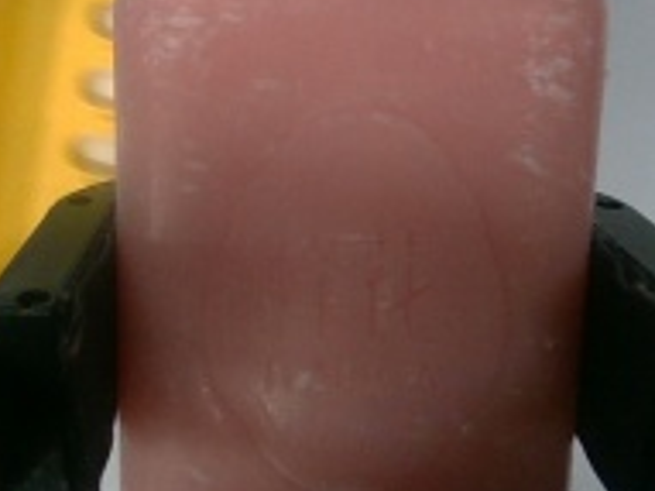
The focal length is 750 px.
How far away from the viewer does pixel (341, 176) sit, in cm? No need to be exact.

About 7 centimeters

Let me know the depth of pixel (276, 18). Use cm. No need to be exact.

About 6 centimeters

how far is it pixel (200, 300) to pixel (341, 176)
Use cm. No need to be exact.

About 2 centimeters

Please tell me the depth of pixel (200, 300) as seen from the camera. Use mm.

About 71 millimeters

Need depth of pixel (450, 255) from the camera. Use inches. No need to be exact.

About 3 inches

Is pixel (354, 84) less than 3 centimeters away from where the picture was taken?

No

